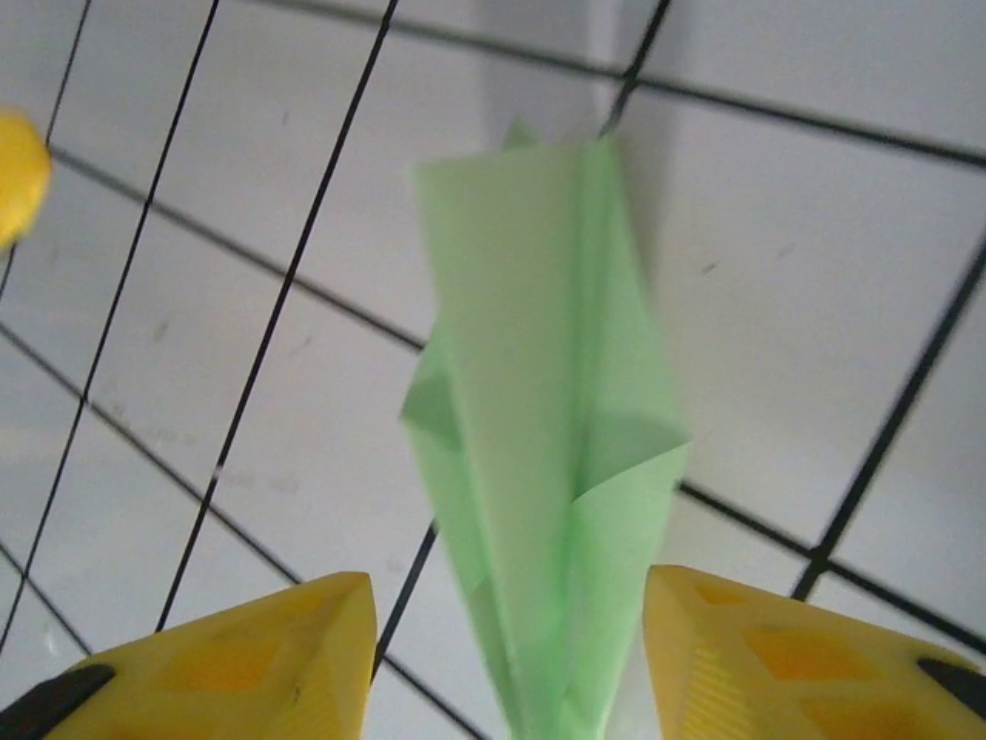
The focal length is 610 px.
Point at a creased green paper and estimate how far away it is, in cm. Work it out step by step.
Position in the image: (543, 423)
Opposite edges: (479, 157), (611, 706)
Span in pixels = √((611 − 479)² + (706 − 157)²) = 565 px
Real span ≈ 14.5 cm
Depth = focal length × real span ÷ span in pixels = 610 × 14.5 ÷ 565 = 15.7 cm
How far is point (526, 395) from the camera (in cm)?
15.0
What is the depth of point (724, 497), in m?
0.160
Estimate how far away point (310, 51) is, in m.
0.237
